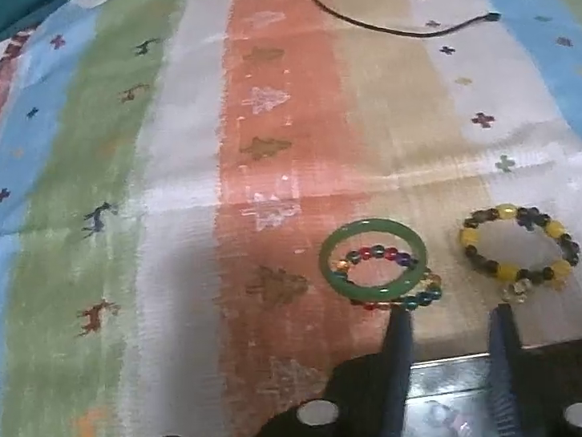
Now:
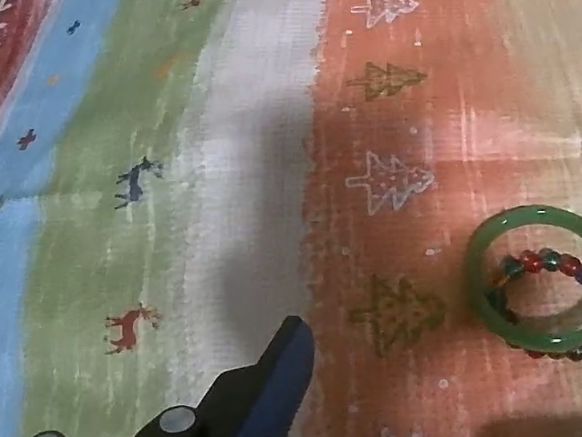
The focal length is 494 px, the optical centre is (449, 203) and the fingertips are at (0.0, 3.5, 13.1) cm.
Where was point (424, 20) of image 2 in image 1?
[292, 107]
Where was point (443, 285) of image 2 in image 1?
[307, 270]
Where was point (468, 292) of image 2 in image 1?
[323, 273]
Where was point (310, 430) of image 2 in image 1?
[223, 360]
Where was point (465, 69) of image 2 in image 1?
[319, 137]
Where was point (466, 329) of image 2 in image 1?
[323, 295]
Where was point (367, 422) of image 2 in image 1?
[260, 352]
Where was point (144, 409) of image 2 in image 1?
[106, 371]
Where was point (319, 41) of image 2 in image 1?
[221, 124]
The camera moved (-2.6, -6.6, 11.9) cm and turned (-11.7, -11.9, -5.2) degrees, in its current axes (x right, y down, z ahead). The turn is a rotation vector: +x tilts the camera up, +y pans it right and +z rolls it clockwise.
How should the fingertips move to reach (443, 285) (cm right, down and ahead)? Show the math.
In image 1: (307, 270)
Lens distortion: small
Corrected for the turn = (307, 270) rotated by (11.7, 11.9, 5.2) degrees = (413, 160)
Parallax in y = 160 − 285 = -125 px
Pixels from centre = 160 − 203 = -43 px
Depth = (focal length × move down − pixels from centre × move ahead) / parallax = (494 × (-6.6) − (-43) × 11.9) / (-125) = (-3260.4 − (-511.7)) / (-125) = -2748.7 / (-125) = 22.0 cm
Right of the camera = (x − centre x) × depth / focal length = (443 − 449) × 22.0 / 494 = -0.3 cm
Down from the camera = (y − centre y) × depth / focal length = (285 − 203) × 22.0 / 494 = 3.7 cm
From the fingertips = (right, down, depth) − fingertips = (-0.3, 3.7, 22.0) − (0.0, 3.5, 13.1) = (-0.3, 0.2, 8.9) cm
Between the fingers? no
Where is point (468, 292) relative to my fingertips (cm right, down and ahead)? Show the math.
In image 1: (323, 273)
Lens distortion: small
Corrected for the turn = (323, 273) rotated by (11.7, 11.9, 5.2) degrees = (428, 164)
Parallax in y = 164 − 292 = -128 px
Pixels from centre = 164 − 203 = -39 px
Depth = (focal length × move down − pixels from centre × move ahead) / parallax = (494 × (-6.6) − (-39) × 11.9) / (-128) = (-3260.4 − (-464.1)) / (-128) = -2796.3 / (-128) = 21.8 cm
Right of the camera = (x − centre x) × depth / focal length = (468 − 449) × 21.8 / 494 = 0.8 cm
Down from the camera = (y − centre y) × depth / focal length = (292 − 203) × 21.8 / 494 = 3.9 cm
From the fingertips = (right, down, depth) − fingertips = (0.8, 3.9, 21.8) − (0.0, 3.5, 13.1) = (0.8, 0.4, 8.7) cm
Between the fingers? no
